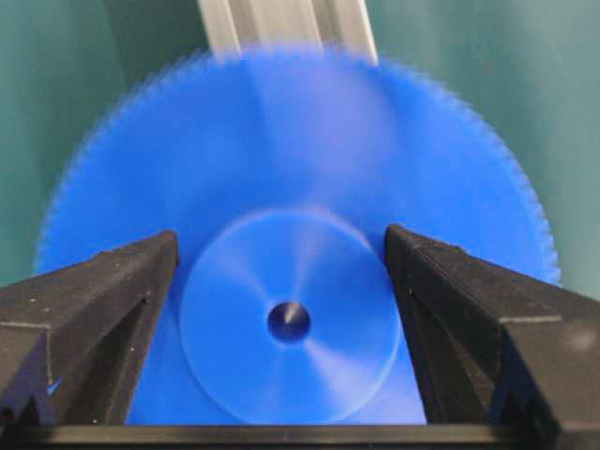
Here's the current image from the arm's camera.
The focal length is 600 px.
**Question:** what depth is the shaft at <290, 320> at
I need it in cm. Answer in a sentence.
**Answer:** The distance from the camera to the shaft at <290, 320> is 16.5 cm.

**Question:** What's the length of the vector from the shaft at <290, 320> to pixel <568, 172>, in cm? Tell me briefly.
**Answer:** Straight-line distance, the shaft at <290, 320> to pixel <568, 172>: 15.5 cm.

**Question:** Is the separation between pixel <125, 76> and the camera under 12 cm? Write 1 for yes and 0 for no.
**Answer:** 0

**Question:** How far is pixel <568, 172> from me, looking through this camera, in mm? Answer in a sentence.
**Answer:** Pixel <568, 172> lies at roughly 253 mm from the camera.

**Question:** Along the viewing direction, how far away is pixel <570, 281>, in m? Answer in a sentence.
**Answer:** The depth of pixel <570, 281> is 0.263 m.

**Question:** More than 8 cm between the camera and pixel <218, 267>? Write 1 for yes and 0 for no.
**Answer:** 1

